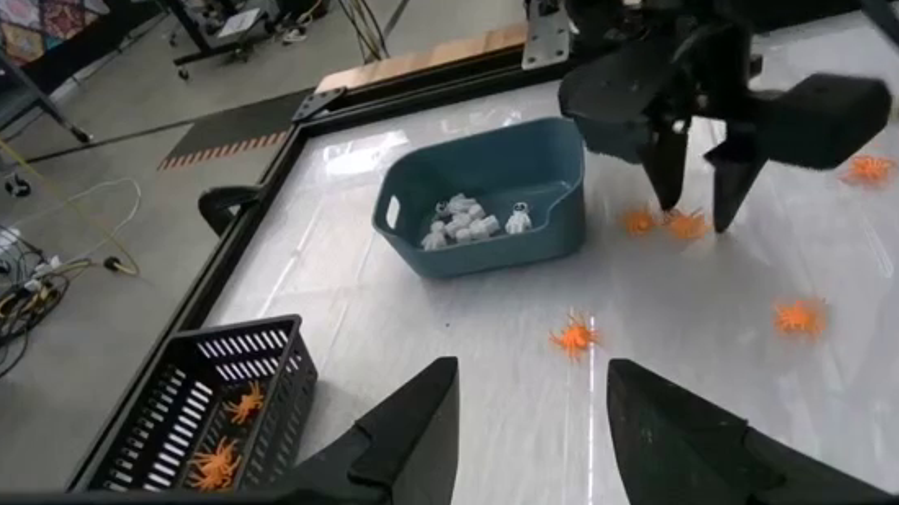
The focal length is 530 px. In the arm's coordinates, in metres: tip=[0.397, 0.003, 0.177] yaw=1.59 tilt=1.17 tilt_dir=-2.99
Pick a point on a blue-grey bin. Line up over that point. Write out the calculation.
Blue-grey bin: at (491, 193)
Spot straight below the gripper: below the image
Offset right in the image ≈ -0.054 m
Offset up in the image ≈ 0.311 m
Image right, in the arm's axes = (cos(yaw), sin(yaw)) = (cos(1.59), sin(1.59)) = (-0.019, 1.000)
Image up, in the arm's axes = (-sin(yaw), cos(yaw)) = (-1.000, -0.019)
Move = offset right · image right + offset up · image up = -0.054 · (-0.019, 1.000) + 0.311 · (-1.000, -0.019) = (-0.310, -0.060) m
New position = tip + move = (0.397, 0.003) + (-0.310, -0.060) = (0.087, -0.057) m
Length of the move = √((-0.310)² + (-0.060)²) = 0.316 m
Lined up to begin with (within 0.02 m)? 0.316 ≥ 0.02, so no
